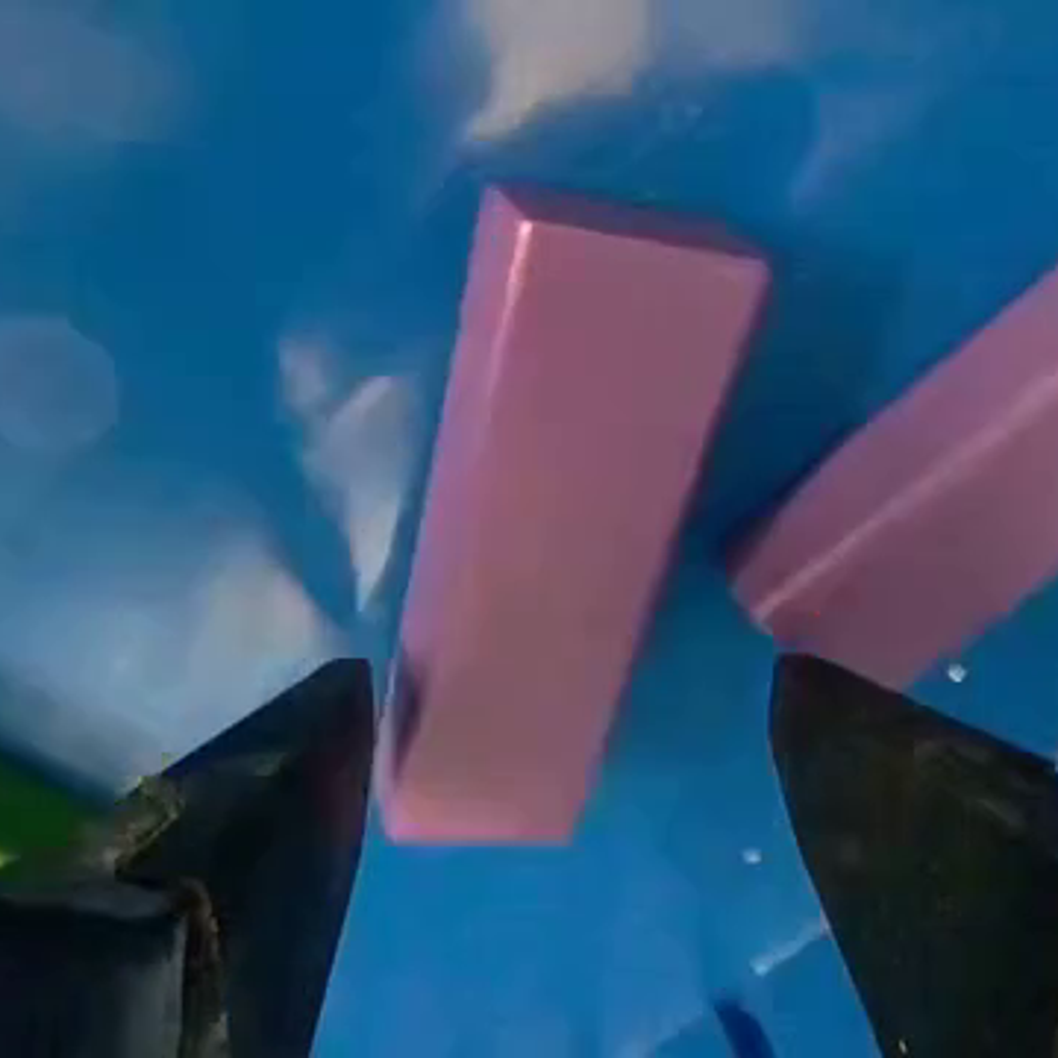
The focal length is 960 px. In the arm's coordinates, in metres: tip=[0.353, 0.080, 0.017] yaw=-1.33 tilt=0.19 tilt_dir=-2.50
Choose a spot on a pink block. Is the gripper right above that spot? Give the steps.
Pink block: at (562, 504)
Where the gripper would land: (583, 693)
Gap right in the picture ≈ -0.003 m
Gap up in the picture ≈ 0.024 m
Picture right, in the arm's axes = (cos(yaw), sin(yaw)) = (cos(-1.33), sin(-1.33)) = (0.238, -0.971)
Picture up, in the arm's axes = (-sin(yaw), cos(yaw)) = (0.971, 0.238)
Move = gap right × picture right + gap up × picture up = -0.003 × (0.238, -0.971) + 0.024 × (0.971, 0.238) = (0.023, 0.009) m
Target = tip + move = (0.353, 0.080) + (0.023, 0.009) = (0.376, 0.089) m
Length of the move = √(0.023² + 0.009²) = 0.025 m
Lined up (within 0.02 m)? 0.025 ≥ 0.02, so no
